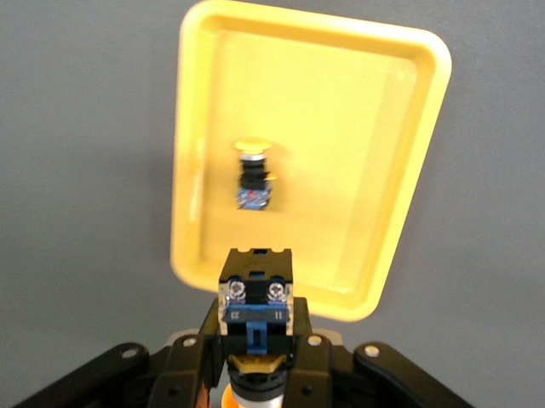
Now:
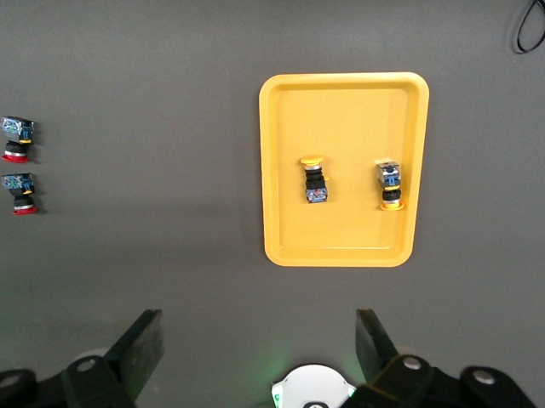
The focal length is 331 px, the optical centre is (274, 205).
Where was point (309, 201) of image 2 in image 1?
[239, 205]
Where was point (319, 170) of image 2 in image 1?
[261, 163]
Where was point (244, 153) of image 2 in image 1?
[161, 117]
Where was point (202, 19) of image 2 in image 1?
out of view
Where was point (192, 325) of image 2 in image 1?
[79, 333]
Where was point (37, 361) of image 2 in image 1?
out of view
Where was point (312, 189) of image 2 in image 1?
[247, 190]
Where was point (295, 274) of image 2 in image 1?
hidden
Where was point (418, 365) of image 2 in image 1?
on the gripper
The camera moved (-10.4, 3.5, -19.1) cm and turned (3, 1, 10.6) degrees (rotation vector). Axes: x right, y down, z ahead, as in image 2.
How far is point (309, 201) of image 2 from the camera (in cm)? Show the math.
Same point in image 1: (239, 205)
Lens distortion: small
With the camera's turn undone = (239, 205) rotated by (-3, -1, -10.6) degrees = (235, 229)
Disparity in x = 235 - 309 = -74 px
Pixels from centre = 235 - 274 = -39 px
Depth = (focal length * move right - pixels from centre * move ahead) / disparity = (331 * (-10.4) - (-39) * (-19.1)) / (-74) = (-3442.4 - 744.9) / (-74) = -4187.3 / (-74) = 56.6 cm
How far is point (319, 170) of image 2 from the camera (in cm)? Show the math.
Same point in image 1: (261, 163)
Lens distortion: small
With the camera's turn undone = (261, 163) rotated by (-3, -1, -10.6) degrees = (249, 184)
Disparity in x = 249 - 319 = -70 px
Pixels from centre = 249 - 274 = -25 px
Depth = (focal length * move right - pixels from centre * move ahead) / disparity = (331 * (-10.4) - (-25) * (-19.1)) / (-70) = (-3442.4 - 477.5) / (-70) = -3919.9 / (-70) = 56.0 cm
